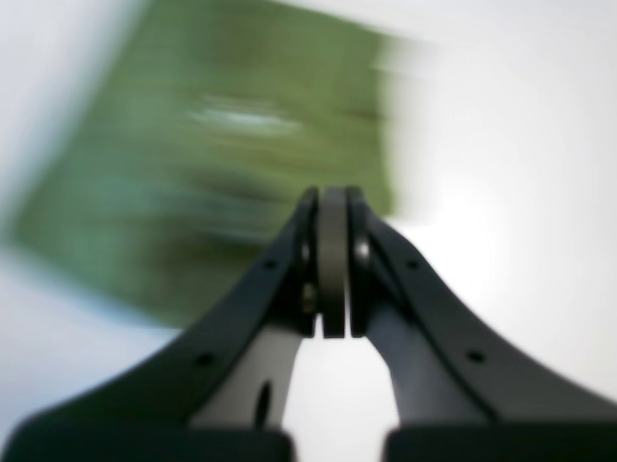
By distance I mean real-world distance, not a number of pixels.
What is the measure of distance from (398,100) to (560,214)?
6.21 inches

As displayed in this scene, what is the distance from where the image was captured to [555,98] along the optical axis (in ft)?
0.860

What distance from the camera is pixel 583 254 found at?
0.868ft

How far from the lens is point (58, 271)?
269 millimetres

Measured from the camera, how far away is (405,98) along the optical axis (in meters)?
0.266

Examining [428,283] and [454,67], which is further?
[454,67]

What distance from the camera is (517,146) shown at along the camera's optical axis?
0.264 meters

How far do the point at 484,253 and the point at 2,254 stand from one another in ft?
1.159

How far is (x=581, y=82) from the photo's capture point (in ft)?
0.855

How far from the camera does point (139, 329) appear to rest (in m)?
0.266

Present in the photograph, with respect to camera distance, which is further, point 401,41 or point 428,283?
point 401,41

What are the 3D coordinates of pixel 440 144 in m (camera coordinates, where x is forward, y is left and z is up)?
(0.267, -0.102, 0.067)

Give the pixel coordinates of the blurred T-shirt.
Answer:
(205,159)

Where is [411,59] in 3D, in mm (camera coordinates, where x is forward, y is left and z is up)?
(265, -79, 131)

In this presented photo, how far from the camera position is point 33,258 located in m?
0.270

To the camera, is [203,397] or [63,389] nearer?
[203,397]

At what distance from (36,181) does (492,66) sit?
34.7 centimetres
